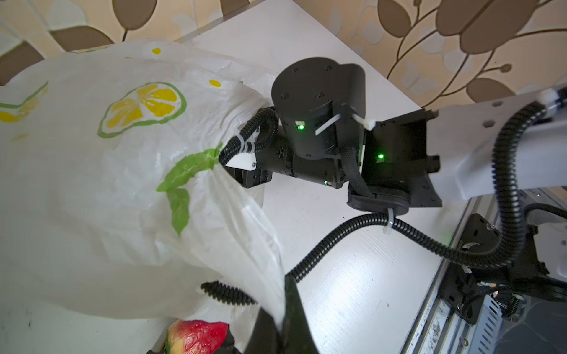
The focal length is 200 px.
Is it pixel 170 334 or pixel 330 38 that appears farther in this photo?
pixel 330 38

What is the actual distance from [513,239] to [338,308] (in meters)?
0.276

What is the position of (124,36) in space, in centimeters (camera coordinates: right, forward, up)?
(-31.7, 39.3, 26.3)

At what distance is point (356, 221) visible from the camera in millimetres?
158

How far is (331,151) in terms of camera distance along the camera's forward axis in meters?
0.173

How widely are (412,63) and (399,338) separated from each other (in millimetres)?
590

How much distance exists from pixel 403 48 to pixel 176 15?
56.2cm

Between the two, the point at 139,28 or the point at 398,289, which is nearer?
the point at 398,289

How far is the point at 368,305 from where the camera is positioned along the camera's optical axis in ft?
1.095

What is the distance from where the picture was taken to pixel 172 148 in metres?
0.126

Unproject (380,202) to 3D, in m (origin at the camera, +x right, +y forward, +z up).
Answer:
(0.088, 0.179, -0.021)

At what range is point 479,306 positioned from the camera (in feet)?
1.165

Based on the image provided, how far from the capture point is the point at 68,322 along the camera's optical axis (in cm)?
26.5

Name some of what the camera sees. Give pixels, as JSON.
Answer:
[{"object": "plastic bag", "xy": [91, 190]}]

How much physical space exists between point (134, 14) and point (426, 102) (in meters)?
0.725

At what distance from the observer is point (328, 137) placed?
0.523 feet

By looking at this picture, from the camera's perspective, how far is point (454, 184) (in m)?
0.149

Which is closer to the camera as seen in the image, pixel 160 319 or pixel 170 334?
pixel 170 334
